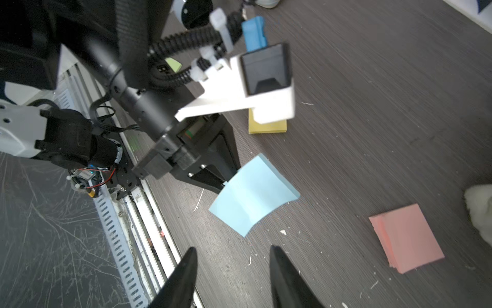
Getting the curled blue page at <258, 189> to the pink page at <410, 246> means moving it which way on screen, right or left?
right
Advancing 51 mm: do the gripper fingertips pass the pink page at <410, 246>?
nope
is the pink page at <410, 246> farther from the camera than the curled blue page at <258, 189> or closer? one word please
farther
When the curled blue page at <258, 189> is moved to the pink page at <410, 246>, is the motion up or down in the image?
down
